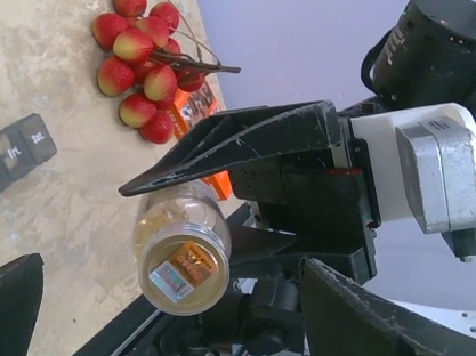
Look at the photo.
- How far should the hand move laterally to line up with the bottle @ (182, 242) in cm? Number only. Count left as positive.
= -0.4
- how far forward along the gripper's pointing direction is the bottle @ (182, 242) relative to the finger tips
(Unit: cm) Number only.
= 3.0
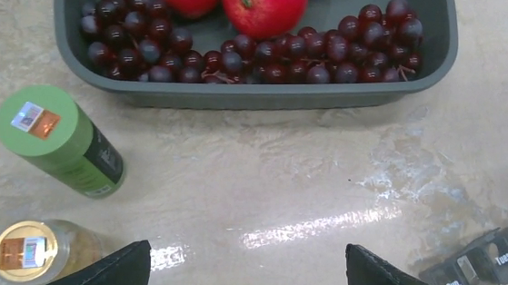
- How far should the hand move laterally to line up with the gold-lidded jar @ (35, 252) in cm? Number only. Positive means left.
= 12.9
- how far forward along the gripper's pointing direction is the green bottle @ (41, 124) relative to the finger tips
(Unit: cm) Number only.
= 9.6
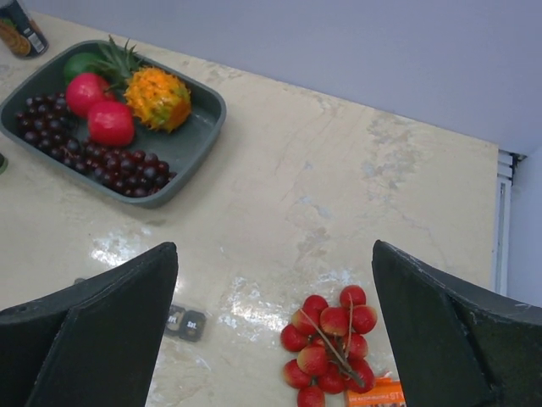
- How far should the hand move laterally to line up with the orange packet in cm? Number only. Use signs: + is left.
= -14.3
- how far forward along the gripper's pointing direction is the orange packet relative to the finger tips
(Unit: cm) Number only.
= 0.7
